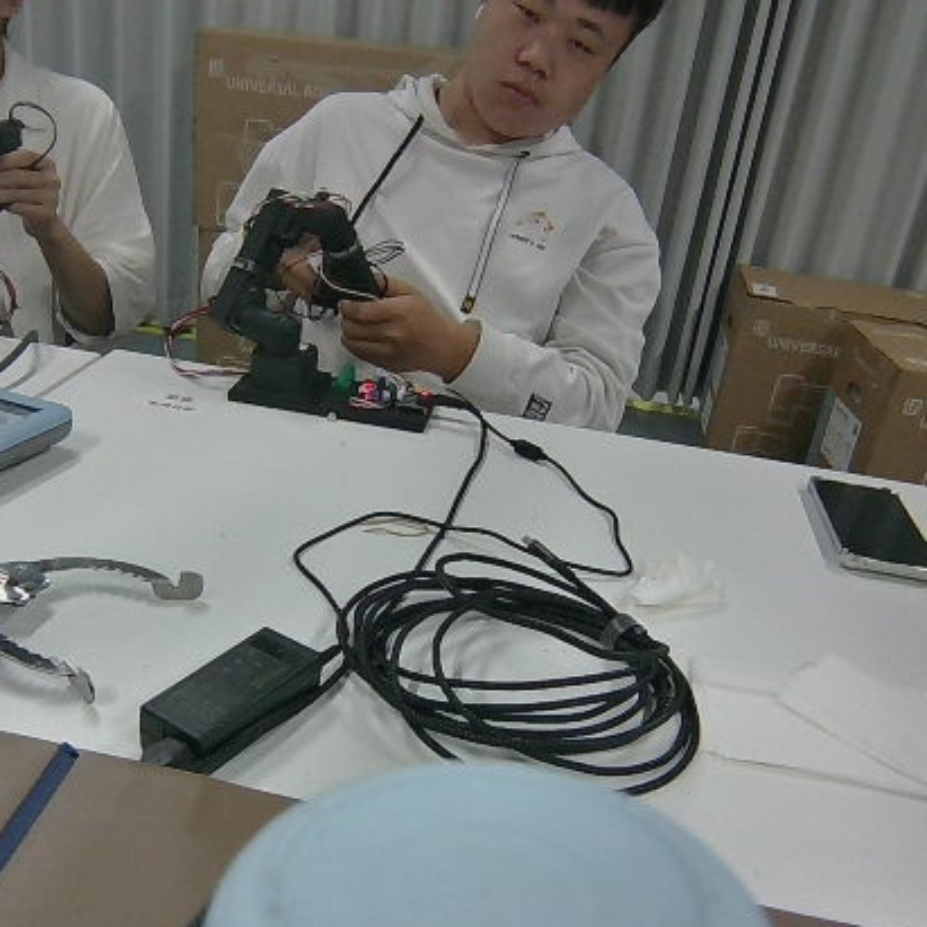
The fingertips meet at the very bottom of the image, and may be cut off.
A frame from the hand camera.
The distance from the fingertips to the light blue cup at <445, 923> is 4.0 cm.
